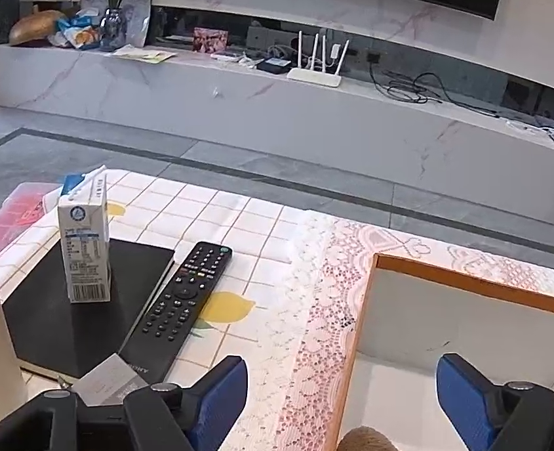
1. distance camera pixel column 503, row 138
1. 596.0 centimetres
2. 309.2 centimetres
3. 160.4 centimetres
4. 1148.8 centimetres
3. 160.4 centimetres
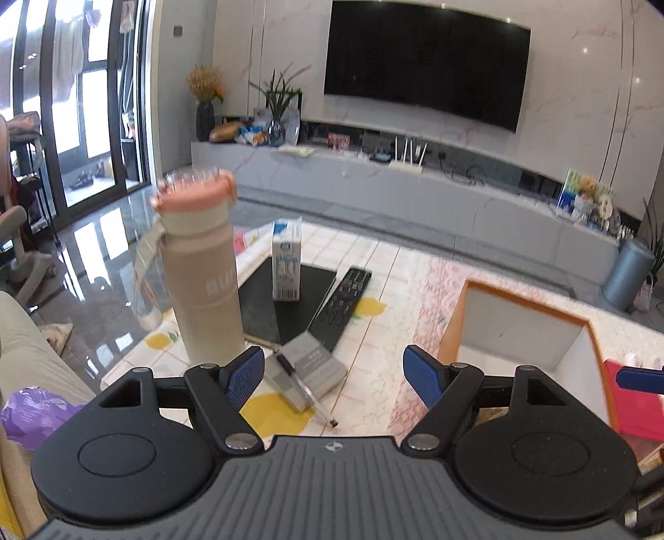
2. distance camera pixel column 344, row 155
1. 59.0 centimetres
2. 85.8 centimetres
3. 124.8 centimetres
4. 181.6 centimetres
4. 181.6 centimetres
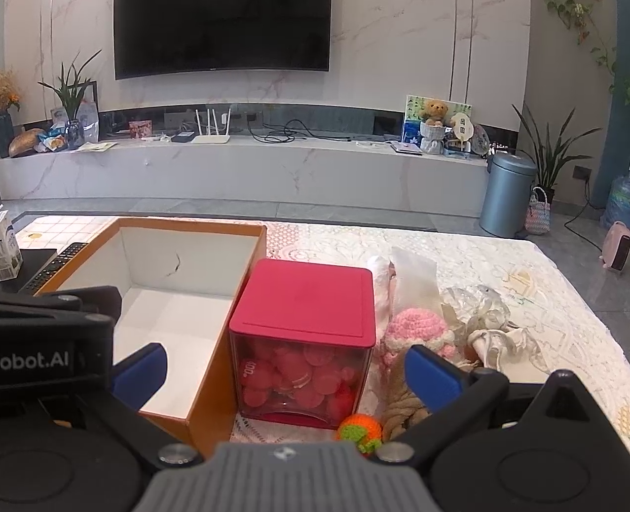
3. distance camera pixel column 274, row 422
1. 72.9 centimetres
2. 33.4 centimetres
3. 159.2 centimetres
2. 33.4 centimetres
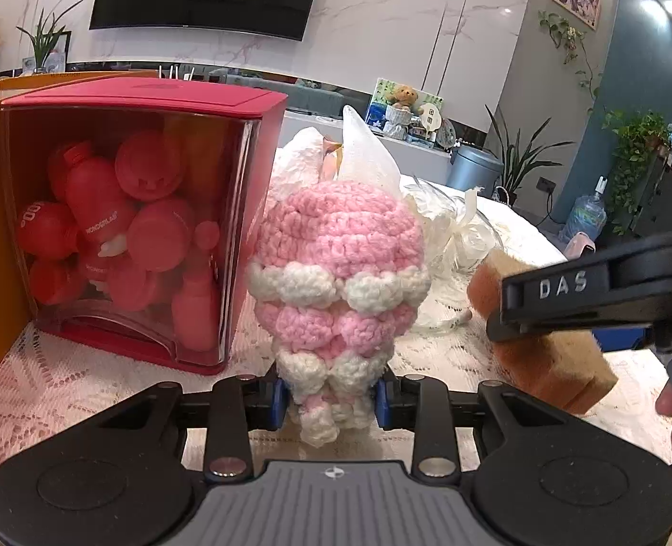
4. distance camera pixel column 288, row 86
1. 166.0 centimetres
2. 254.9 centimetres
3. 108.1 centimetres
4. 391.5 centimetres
1. 166.0 centimetres
